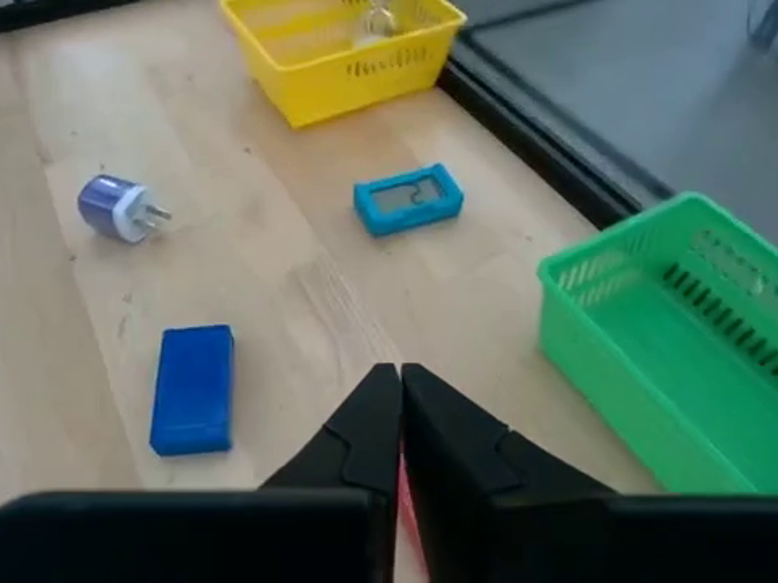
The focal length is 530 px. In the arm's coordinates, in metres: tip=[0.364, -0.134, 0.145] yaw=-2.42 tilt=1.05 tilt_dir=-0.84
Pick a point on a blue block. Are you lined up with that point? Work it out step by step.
Blue block: pixel (190, 429)
Spot straight below the gripper: (379, 556)
Gap right in the picture ≈ -0.084 m
Gap up in the picture ≈ 0.048 m
Picture right, in the arm's axes = (cos(yaw), sin(yaw)) = (cos(-2.42), sin(-2.42)) = (-0.751, -0.661)
Picture up, in the arm's axes = (-sin(yaw), cos(yaw)) = (0.661, -0.751)
Move = gap right · picture right + gap up · picture up = -0.084 · (-0.751, -0.661) + 0.048 · (0.661, -0.751) = (0.095, 0.019) m
Target = tip + move = (0.364, -0.134) + (0.095, 0.019) = (0.459, -0.115) m
Distance to move = √(0.095² + 0.019²) = 0.097 m
Lined up (within 0.02 m)? 0.097 ≥ 0.02, so no
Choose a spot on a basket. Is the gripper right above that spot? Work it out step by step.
Basket: pixel (702, 337)
Spot straight below the gripper: (379, 556)
Gap right in the picture ≈ 0.179 m
Gap up in the picture ≈ 0.106 m
Picture right, in the arm's axes = (cos(yaw), sin(yaw)) = (cos(-2.42), sin(-2.42)) = (-0.751, -0.661)
Picture up, in the arm's axes = (-sin(yaw), cos(yaw)) = (0.661, -0.751)
Move = gap right · picture right + gap up · picture up = 0.179 · (-0.751, -0.661) + 0.106 · (0.661, -0.751) = (-0.064, -0.198) m
Target = tip + move = (0.364, -0.134) + (-0.064, -0.198) = (0.300, -0.332) m
Distance to move = √((-0.064)² + (-0.198)²) = 0.208 m
Lined up (within 0.02 m)? 0.208 ≥ 0.02, so no
